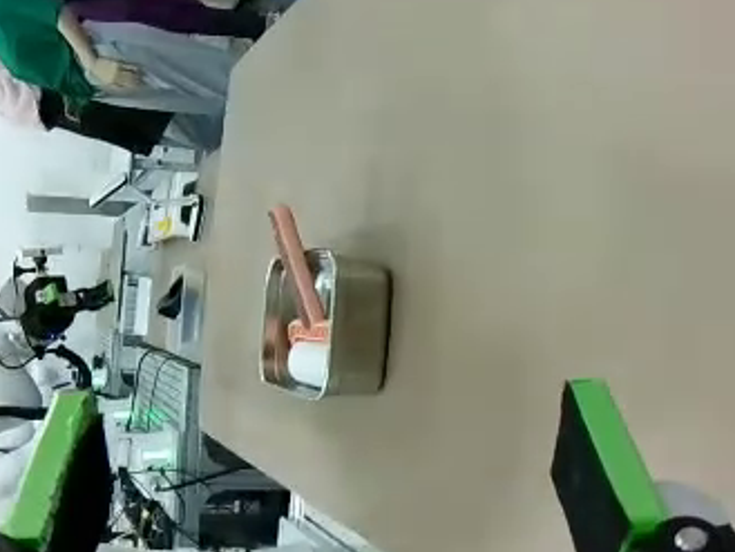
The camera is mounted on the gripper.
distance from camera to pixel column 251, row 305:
105.1 centimeters
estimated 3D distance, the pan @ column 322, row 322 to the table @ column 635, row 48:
35.8 centimeters
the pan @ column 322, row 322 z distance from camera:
68.1 centimeters
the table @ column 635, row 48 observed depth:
42.5 centimeters
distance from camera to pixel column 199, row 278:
212.0 centimeters
